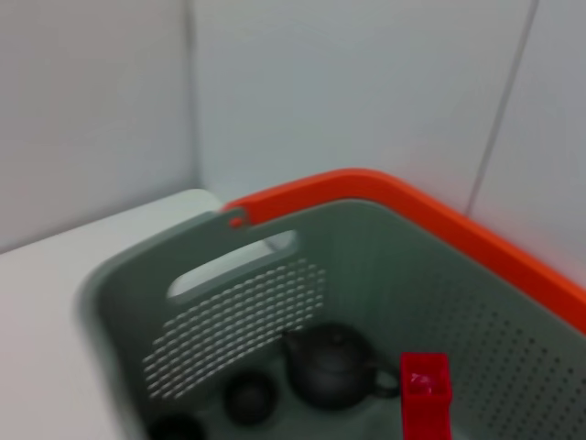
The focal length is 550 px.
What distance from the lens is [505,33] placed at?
344 millimetres

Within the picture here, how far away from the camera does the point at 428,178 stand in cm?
43.7

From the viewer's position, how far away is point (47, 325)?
0.559 meters

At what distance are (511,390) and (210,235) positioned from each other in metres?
0.252

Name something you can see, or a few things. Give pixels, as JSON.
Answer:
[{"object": "red block", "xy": [427, 390]}]

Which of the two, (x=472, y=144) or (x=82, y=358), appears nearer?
(x=472, y=144)

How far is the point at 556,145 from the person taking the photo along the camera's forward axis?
343 mm

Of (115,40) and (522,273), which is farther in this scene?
(115,40)

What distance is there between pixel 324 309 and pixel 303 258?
0.081 metres

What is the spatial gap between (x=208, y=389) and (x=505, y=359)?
24.8 centimetres

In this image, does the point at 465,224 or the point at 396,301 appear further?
the point at 396,301

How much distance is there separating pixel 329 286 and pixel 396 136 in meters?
0.154

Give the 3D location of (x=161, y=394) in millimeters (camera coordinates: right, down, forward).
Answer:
(-111, 140, 453)

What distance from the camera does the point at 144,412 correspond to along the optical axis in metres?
0.447

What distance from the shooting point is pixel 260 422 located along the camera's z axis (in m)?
0.477

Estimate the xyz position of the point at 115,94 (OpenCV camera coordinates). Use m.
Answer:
(-0.206, -0.144, 0.629)

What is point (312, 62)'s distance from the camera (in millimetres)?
498

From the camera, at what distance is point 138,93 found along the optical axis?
2.117ft
